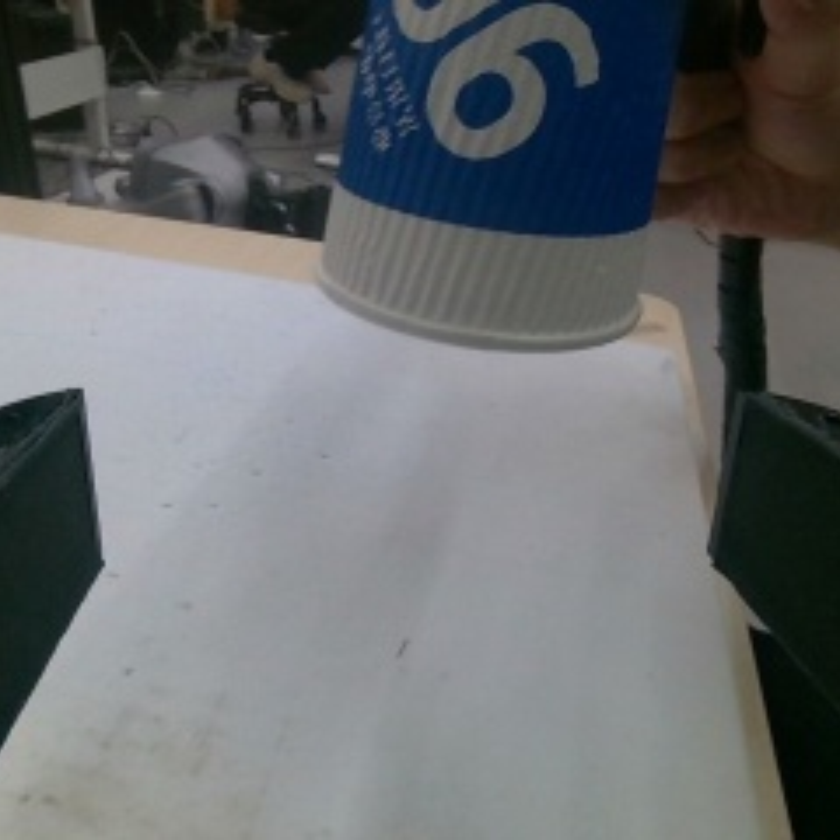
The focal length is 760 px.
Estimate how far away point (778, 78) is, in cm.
21.2
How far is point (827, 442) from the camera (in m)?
0.08
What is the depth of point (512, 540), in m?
0.31
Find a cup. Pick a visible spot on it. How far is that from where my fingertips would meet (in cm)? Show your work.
Where the fingertips would meet: pixel (401, 469), depth ≈ 11.4 cm
Cup: pixel (502, 159), depth ≈ 14.4 cm
Ahead = object depth − fingertip depth = 14.4 − 11.4 = 3.0 cm
Right of the fingertips ≈ 2.2 cm
Down from the fingertips ≈ -5.7 cm
Total distance = √(ahead² + right² + down²) = √(3.0² + 2.2² + (-5.7)²) = 6.8 cm
